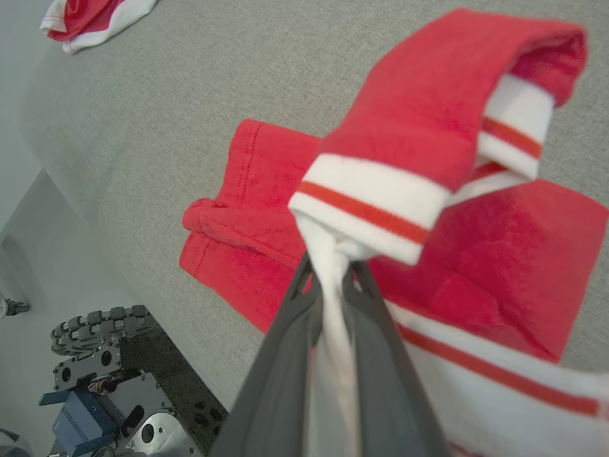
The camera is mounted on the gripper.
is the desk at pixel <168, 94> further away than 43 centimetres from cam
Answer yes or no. no
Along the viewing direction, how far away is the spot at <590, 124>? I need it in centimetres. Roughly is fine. 16 centimetres
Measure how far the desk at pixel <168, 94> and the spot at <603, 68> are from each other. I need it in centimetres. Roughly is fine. 33 centimetres
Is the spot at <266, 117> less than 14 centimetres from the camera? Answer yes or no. no
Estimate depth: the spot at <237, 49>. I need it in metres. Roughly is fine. 0.28 metres
